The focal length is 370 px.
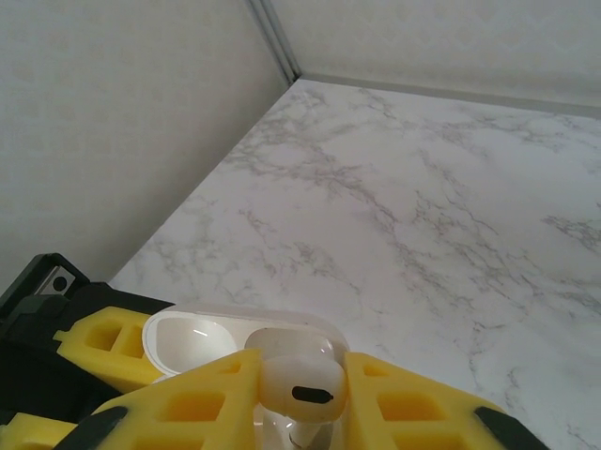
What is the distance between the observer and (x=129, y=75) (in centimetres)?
62.3

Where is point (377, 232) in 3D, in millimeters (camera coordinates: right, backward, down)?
(102, -496, 7)

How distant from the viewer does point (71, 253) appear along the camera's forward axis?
656 mm

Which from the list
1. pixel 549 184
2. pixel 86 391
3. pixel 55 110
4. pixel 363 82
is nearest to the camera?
pixel 86 391

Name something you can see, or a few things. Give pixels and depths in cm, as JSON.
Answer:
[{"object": "open case", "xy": [202, 340], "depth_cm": 10.6}, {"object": "white earbud", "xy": [302, 380], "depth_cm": 8.0}]

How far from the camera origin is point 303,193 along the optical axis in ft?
1.951

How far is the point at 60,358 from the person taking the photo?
0.119m

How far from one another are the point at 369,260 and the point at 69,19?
1.813 feet

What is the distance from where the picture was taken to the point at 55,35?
1.744 ft

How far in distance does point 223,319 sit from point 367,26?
2.148ft

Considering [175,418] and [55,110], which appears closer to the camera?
[175,418]

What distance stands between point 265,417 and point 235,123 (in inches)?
30.67

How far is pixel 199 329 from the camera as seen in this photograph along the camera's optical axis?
105 mm

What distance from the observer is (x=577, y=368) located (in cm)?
32.8

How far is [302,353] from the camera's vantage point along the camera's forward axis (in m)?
0.093

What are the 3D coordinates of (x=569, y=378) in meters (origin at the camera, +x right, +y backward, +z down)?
(0.239, -0.327, 0.134)

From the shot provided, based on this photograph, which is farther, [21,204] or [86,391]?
[21,204]

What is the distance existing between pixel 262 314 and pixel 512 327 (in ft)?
1.165
